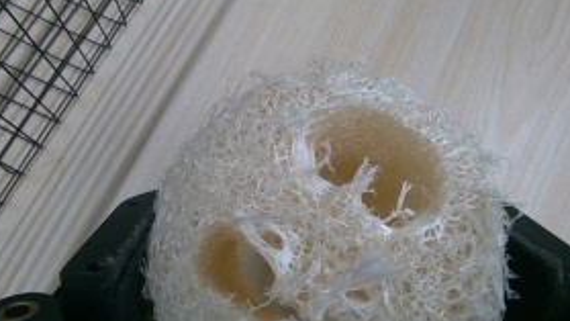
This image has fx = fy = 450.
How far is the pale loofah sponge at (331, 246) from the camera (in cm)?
6.5
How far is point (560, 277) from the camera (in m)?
0.07
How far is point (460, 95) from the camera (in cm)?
20.0
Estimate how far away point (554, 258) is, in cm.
6.9
